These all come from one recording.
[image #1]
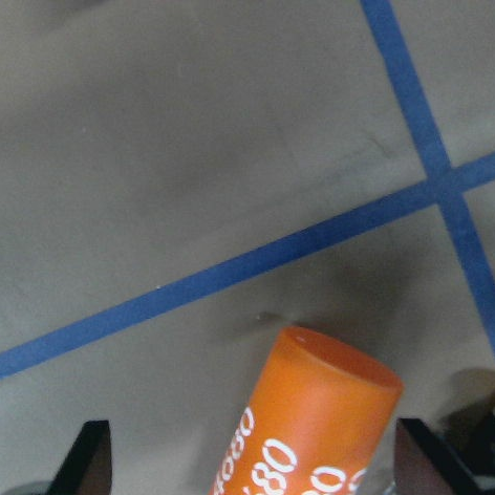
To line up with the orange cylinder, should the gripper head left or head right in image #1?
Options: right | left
right
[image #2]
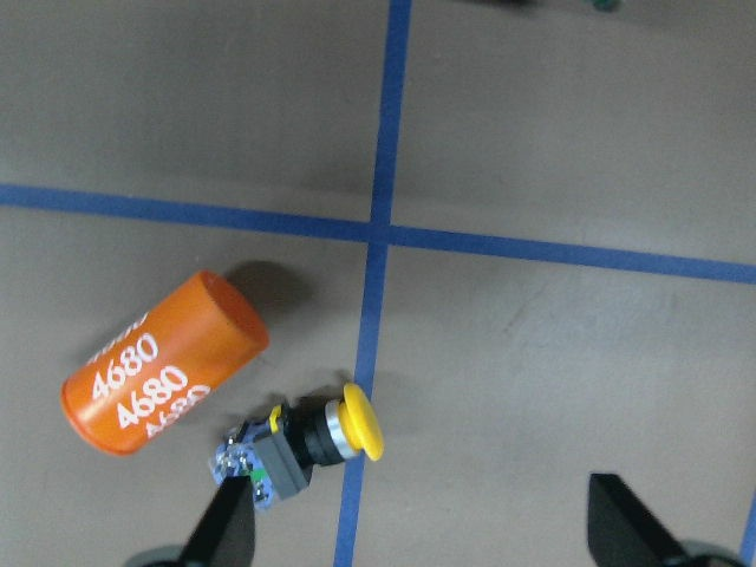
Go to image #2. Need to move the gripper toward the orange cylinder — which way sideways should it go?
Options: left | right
left
